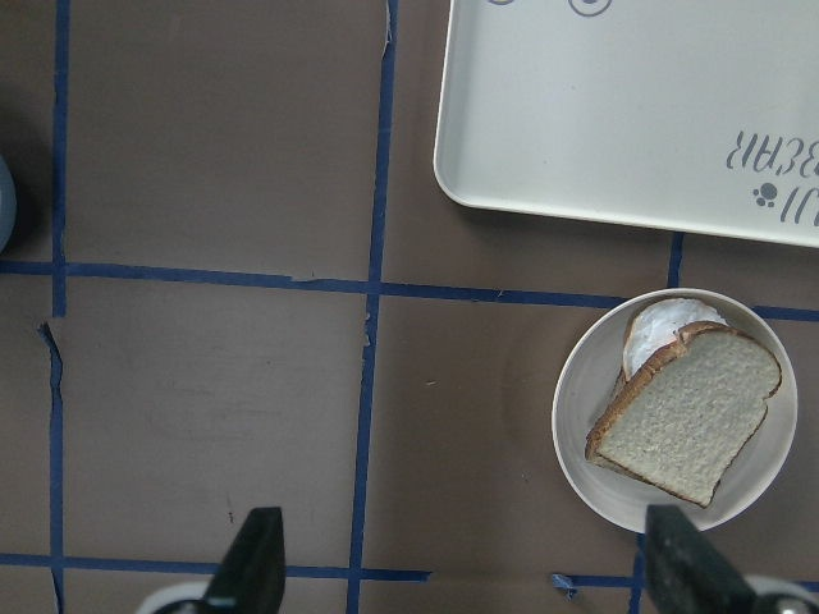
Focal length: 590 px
Q1. How far is the round cream-white plate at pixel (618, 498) displaced sideways from the gripper fingers? Give it in centimeters.
A1. right by 15.3 cm

Q2. Could you estimate how far the round cream-white plate is from the camera? Give it in centimeters.
A2. approx. 48.5 cm

